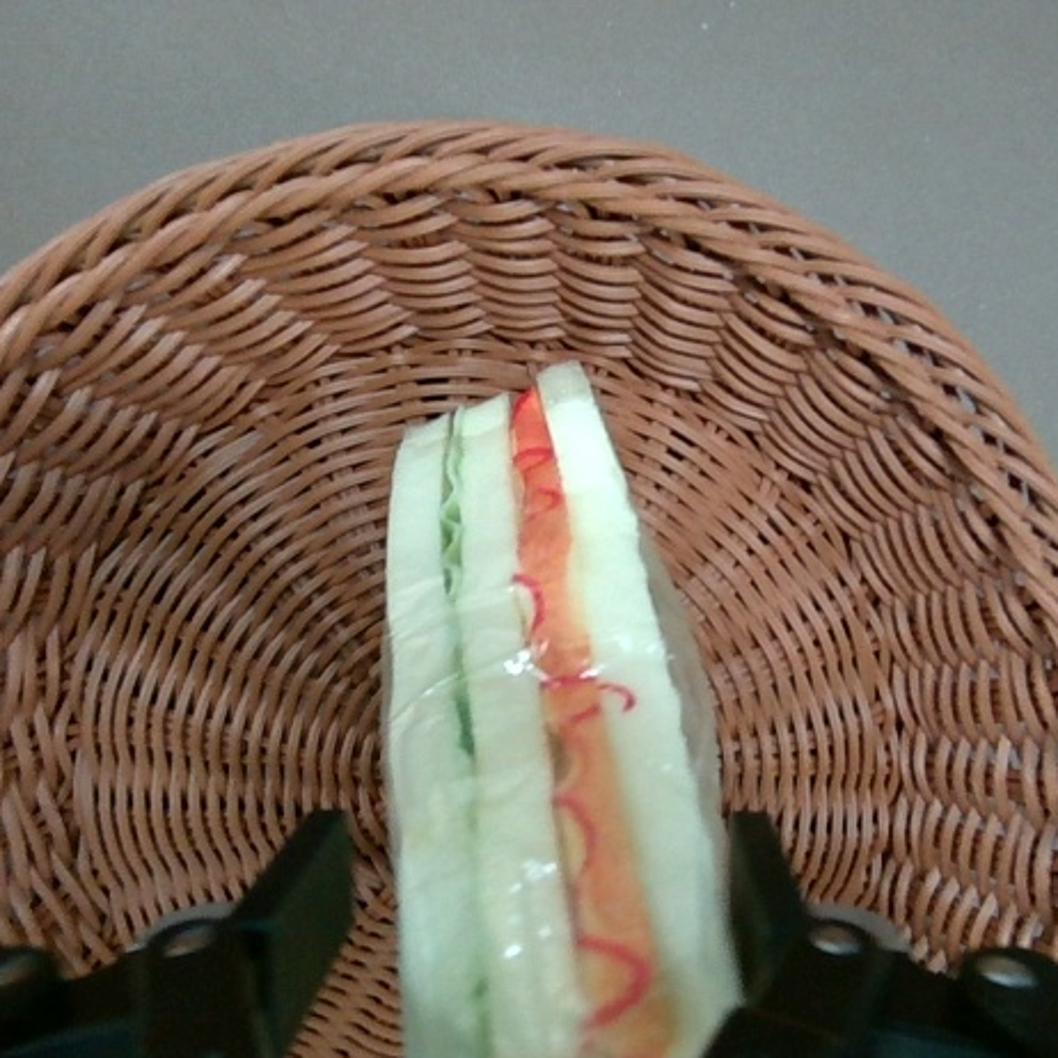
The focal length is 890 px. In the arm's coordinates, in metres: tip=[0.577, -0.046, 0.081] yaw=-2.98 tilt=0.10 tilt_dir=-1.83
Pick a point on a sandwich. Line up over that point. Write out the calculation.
Sandwich: at (546, 782)
Spot straight below the gripper: (545, 845)
Gap right in the image ≈ 0.001 m
Gap up in the image ≈ 0.021 m
Image right, in the arm's axes = (cos(yaw), sin(yaw)) = (cos(-2.98), sin(-2.98)) = (-0.987, -0.161)
Image up, in the arm's axes = (-sin(yaw), cos(yaw)) = (0.161, -0.987)
Move = gap right · image right + gap up · image up = 0.001 · (-0.987, -0.161) + 0.021 · (0.161, -0.987) = (0.002, -0.021) m
Target = tip + move = (0.577, -0.046) + (0.002, -0.021) = (0.579, -0.067) m
Length of the move = √(0.002² + (-0.021)²) = 0.021 m
Lined up to begin with (within 0.02 m)? 0.021 ≥ 0.02, so no
